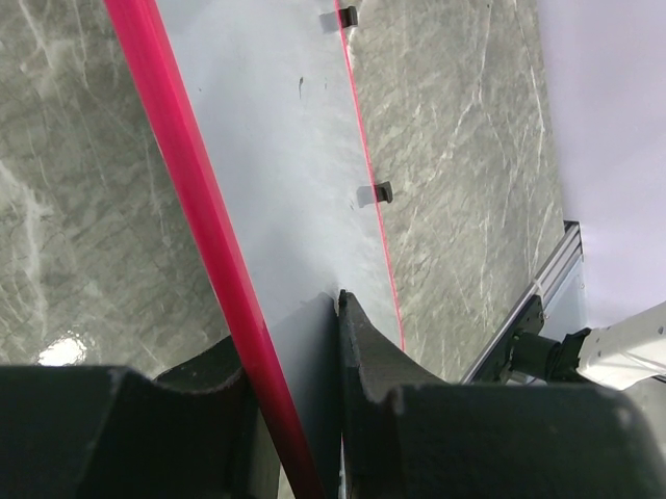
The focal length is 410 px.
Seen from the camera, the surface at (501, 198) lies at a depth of 55.7 centimetres.
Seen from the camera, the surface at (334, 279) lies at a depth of 14.7 centimetres.
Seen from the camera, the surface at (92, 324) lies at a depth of 25.2 centimetres.
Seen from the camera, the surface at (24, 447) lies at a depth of 3.1 centimetres.
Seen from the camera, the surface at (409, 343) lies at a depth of 46.8 centimetres.
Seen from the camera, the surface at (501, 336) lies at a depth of 60.8 centimetres.
